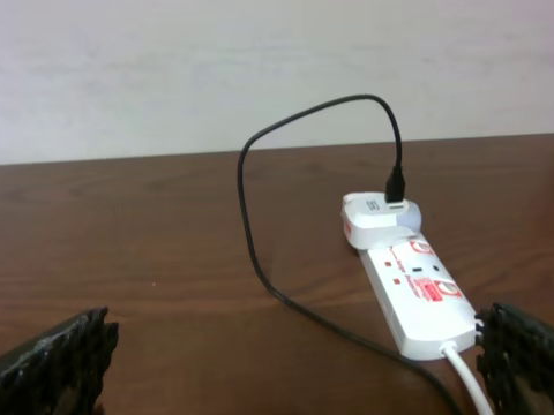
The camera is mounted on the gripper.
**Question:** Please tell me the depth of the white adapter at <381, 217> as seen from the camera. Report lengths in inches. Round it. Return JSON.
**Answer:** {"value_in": 13}

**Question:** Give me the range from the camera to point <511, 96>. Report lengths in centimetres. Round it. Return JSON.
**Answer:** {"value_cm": 60}

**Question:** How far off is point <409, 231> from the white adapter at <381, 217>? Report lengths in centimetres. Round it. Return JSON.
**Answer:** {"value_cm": 3}

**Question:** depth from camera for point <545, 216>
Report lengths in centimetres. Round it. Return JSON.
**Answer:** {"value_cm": 41}

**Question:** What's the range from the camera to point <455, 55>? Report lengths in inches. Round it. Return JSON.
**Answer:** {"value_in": 22}

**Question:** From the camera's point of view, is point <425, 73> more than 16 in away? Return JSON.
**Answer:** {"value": true}

